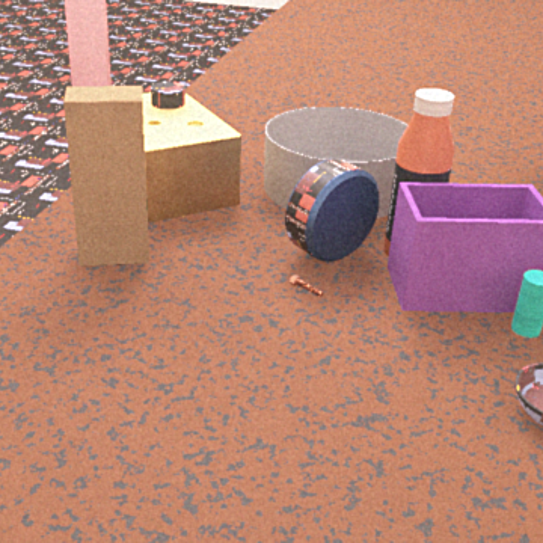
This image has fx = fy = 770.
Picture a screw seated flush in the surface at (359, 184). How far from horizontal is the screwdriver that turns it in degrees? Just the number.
1
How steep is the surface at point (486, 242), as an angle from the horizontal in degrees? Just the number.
90
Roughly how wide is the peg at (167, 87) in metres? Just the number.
0.035
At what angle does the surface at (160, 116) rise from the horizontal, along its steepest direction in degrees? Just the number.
3
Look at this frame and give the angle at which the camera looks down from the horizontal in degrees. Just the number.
31
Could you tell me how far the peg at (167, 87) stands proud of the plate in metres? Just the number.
0.018
